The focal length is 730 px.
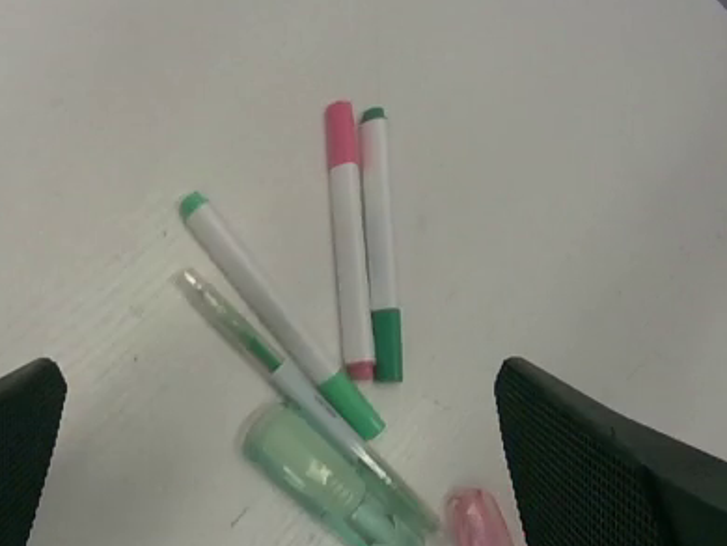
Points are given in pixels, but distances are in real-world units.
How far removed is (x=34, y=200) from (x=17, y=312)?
4.4cm

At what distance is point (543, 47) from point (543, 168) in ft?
0.224

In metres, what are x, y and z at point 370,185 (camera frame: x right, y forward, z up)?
(0.002, 0.322, 0.038)

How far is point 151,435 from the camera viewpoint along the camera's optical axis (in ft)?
0.873

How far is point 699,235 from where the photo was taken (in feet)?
1.282

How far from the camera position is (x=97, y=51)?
0.295 m

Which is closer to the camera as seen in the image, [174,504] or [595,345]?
[174,504]

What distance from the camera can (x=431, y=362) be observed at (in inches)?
12.44

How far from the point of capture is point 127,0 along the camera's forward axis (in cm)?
30.5

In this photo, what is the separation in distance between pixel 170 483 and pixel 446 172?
0.184 metres

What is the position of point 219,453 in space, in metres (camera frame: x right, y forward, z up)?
(-0.055, 0.273, -0.069)

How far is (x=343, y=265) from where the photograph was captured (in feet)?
1.015

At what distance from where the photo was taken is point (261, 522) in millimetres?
273

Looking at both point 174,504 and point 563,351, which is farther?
point 563,351

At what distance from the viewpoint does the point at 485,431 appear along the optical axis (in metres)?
0.317

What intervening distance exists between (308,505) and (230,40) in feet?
0.657

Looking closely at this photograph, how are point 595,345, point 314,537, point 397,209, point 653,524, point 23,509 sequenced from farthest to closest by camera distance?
1. point 595,345
2. point 397,209
3. point 314,537
4. point 23,509
5. point 653,524
